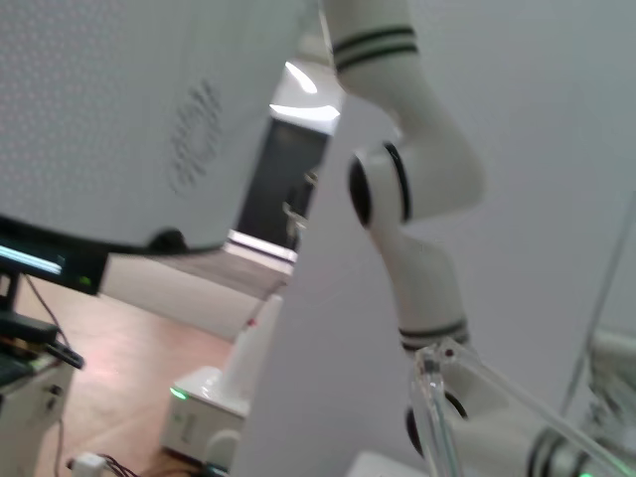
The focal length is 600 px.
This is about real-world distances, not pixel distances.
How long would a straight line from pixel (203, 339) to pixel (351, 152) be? 130.4 inches
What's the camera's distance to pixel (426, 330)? 19.2 inches
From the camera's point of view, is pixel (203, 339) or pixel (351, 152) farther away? pixel (203, 339)
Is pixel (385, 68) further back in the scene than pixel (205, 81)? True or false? true
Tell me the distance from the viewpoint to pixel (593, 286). 29.9 inches
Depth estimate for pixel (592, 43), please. 29.9 inches
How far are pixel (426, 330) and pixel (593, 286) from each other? 14.7 inches
